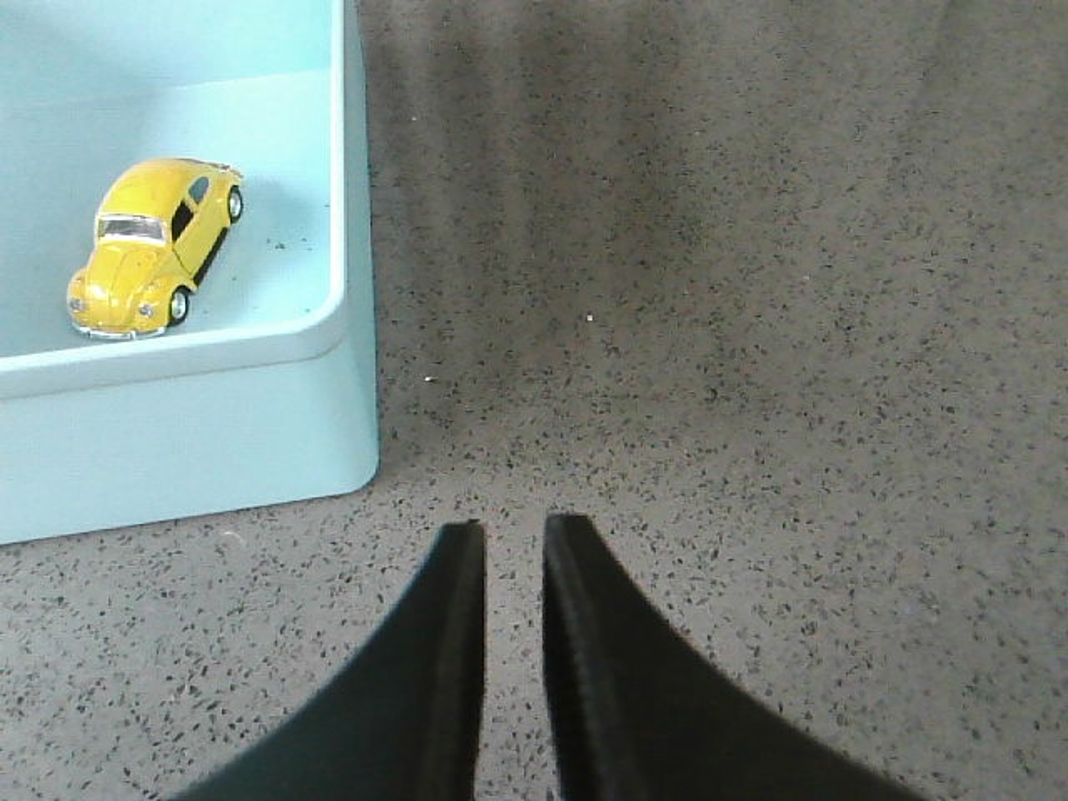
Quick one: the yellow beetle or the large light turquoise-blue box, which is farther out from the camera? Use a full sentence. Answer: Ranking the large light turquoise-blue box and the yellow beetle by depth, the farther comes out as the yellow beetle.
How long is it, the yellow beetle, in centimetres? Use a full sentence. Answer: The object referred to as the yellow beetle is roughly 9.2 cm long.
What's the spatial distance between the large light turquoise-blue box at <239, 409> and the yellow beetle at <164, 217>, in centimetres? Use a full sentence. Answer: In the real scene, the large light turquoise-blue box at <239, 409> and the yellow beetle at <164, 217> are separated by 15.2 cm, point to point.
